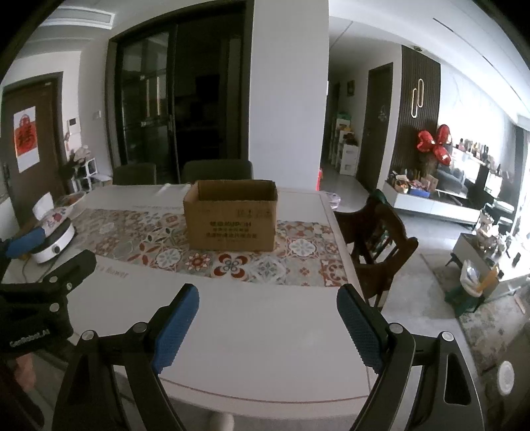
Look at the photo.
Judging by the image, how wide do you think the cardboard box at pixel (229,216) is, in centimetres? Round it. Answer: Roughly 22 cm.
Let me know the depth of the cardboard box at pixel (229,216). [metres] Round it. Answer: Roughly 0.48 m.
